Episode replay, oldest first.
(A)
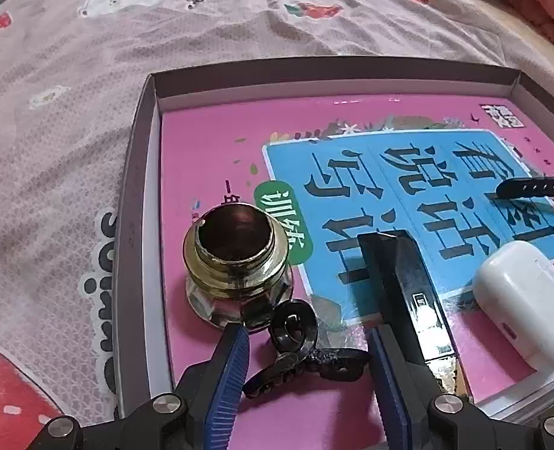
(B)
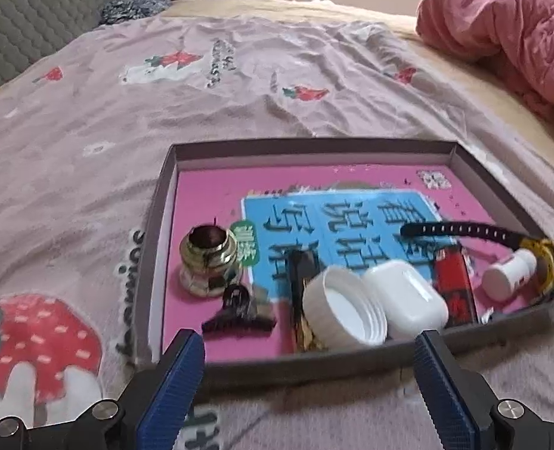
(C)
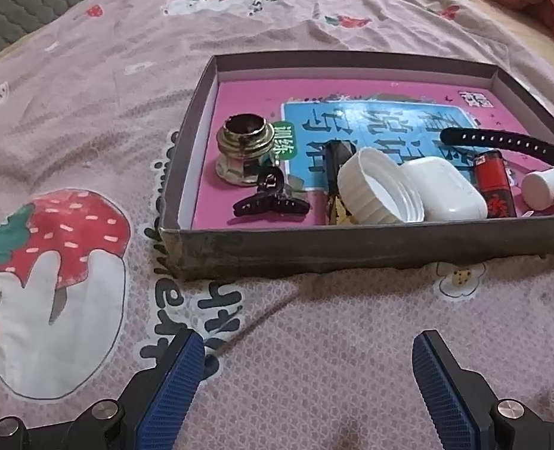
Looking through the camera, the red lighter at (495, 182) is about 21 cm away.
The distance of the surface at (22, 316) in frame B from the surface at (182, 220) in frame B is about 15 cm.
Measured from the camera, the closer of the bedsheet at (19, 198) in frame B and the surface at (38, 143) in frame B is the bedsheet at (19, 198) in frame B.
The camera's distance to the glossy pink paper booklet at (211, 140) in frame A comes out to 21 cm.
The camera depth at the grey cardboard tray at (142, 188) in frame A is 16 cm.
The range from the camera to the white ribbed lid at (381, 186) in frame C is 18 cm.
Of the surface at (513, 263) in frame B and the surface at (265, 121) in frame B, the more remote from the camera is the surface at (265, 121) in frame B.
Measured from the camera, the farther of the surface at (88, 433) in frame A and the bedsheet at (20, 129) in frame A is the bedsheet at (20, 129) in frame A.
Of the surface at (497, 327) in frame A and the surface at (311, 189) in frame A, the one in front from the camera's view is the surface at (497, 327) in frame A.
